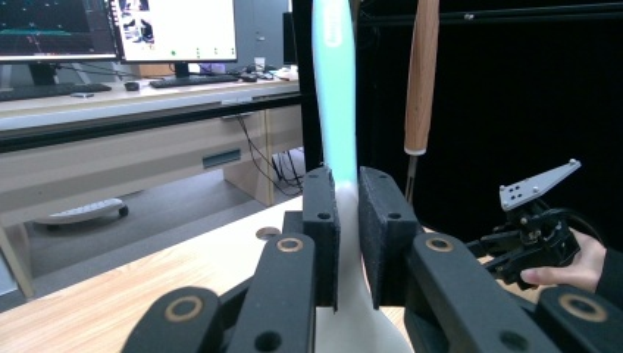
From the viewpoint of this photo, pixel (97, 13) is 4.8 feet away.
From the viewpoint of this photo, pixel (235, 274) is 1.7 feet away.
From the viewpoint of this photo, pixel (244, 33) is 14.8 feet away.
From the viewpoint of this photo, pixel (282, 216) is 2.3 feet away.
From the viewpoint of this photo, pixel (601, 271) is 1.1 feet away.
